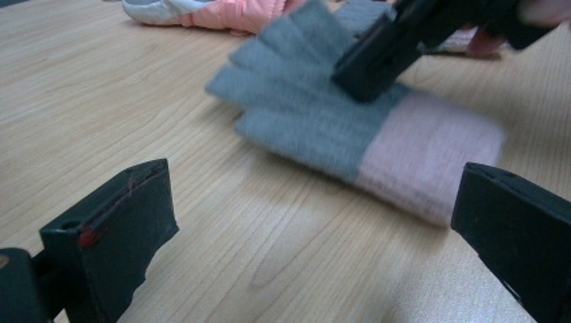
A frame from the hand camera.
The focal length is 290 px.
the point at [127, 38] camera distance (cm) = 28.9
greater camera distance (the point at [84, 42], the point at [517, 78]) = point at [84, 42]
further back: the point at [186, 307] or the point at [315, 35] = point at [315, 35]
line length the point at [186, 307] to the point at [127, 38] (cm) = 27.8
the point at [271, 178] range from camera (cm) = 15.9
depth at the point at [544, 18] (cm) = 12.6
